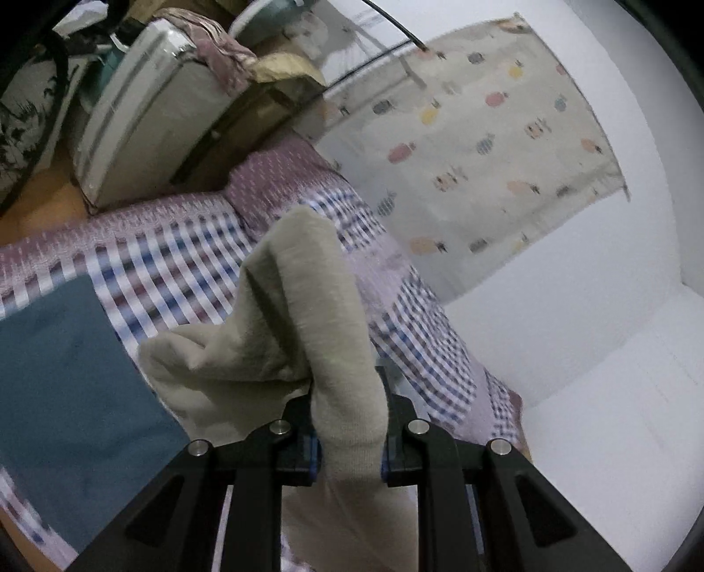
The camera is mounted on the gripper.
Distance of the beige knit garment seen at (307, 299) from the lens (mm)?
80 mm, roughly.
Next, the distance between the point at (294, 221) and the beige knit garment seen at (307, 299). In mm, please.
approx 27 mm
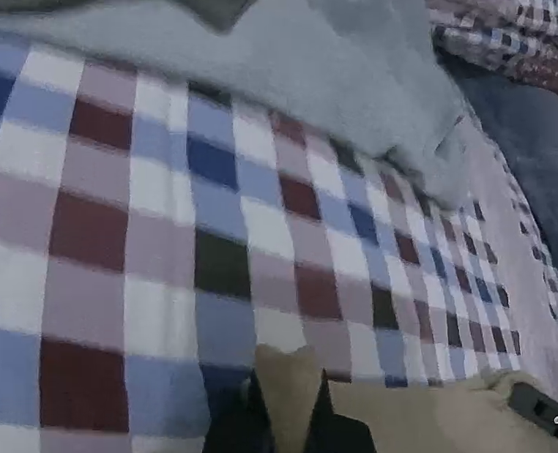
Distance of the beige garment seen at (439, 440) from the lens (mm)?
180 mm, roughly.
Next, the distance between the point at (462, 173) and the beige garment seen at (439, 440). In mm, please.
approx 306 mm
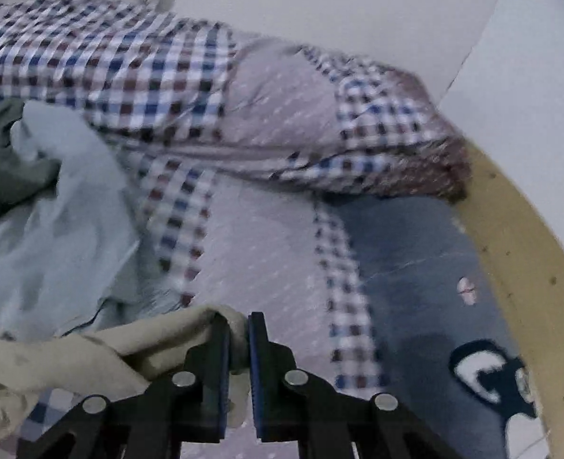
Distance of the point at (301, 224) from the lens (mm)?
630 mm, roughly.
Next, the distance between the beige garment seen at (21, 372) and the point at (131, 273). In mm, please.
approx 203 mm
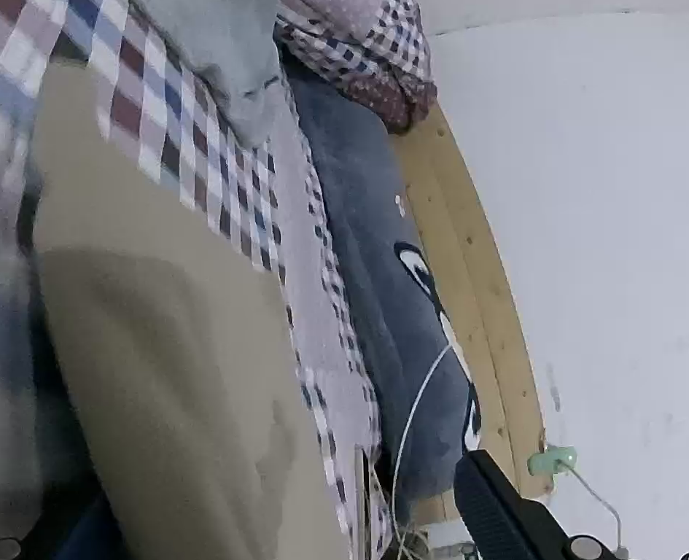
Distance of the point at (13, 33) from the lens (mm)?
121 mm, roughly.
Next, the distance between the point at (539, 537) and the point at (486, 291). In mm, please.
approx 1097 mm
